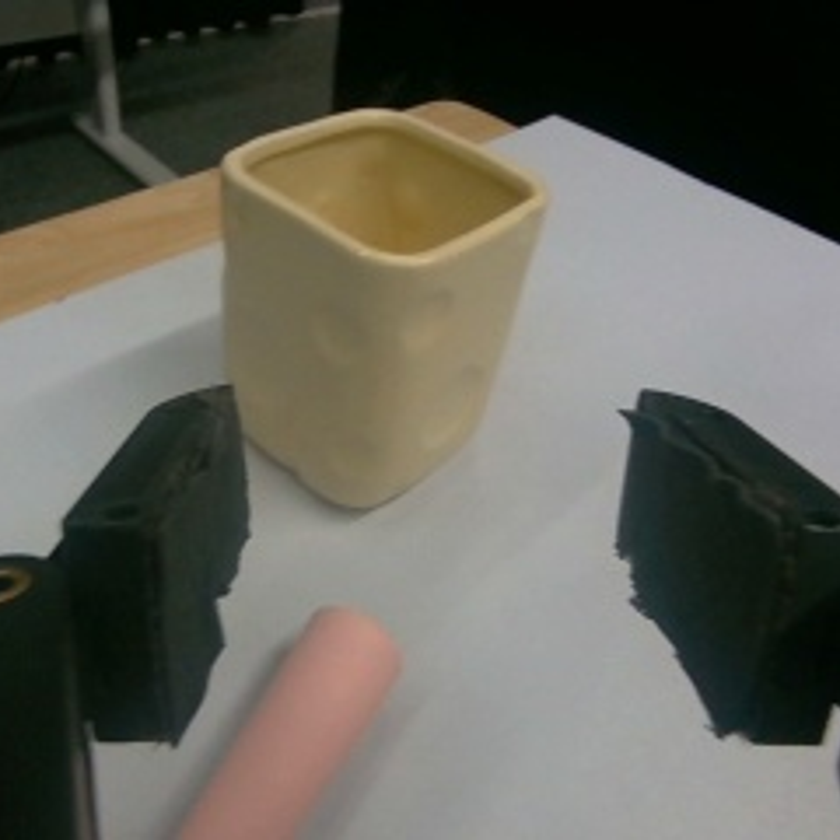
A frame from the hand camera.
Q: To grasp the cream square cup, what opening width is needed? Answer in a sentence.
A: In reality, the cream square cup is 9.7 centimeters wide.
